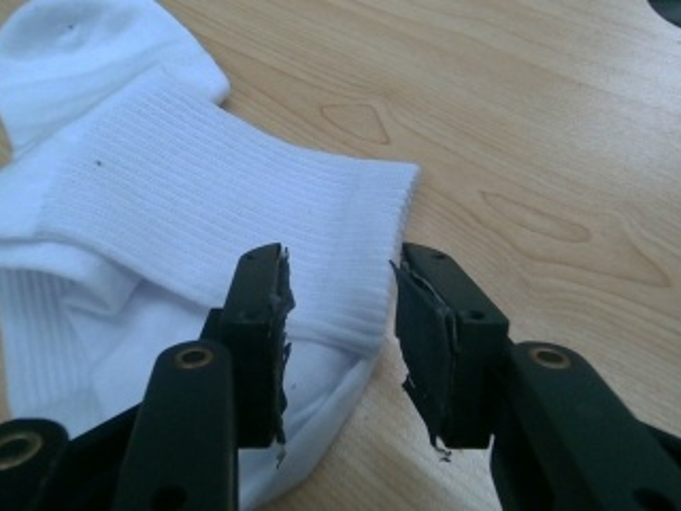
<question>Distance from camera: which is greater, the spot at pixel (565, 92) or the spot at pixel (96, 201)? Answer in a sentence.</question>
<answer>Of the spot at pixel (565, 92) and the spot at pixel (96, 201), the more remote from the camera is the spot at pixel (565, 92).</answer>
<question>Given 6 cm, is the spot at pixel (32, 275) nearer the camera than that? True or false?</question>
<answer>false</answer>
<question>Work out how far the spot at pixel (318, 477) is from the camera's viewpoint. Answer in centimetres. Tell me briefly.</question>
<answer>The spot at pixel (318, 477) sits 12.7 cm from the camera.</answer>
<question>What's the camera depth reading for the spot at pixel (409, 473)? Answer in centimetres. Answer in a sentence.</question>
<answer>The spot at pixel (409, 473) appears at a camera distance of 12.8 cm.</answer>
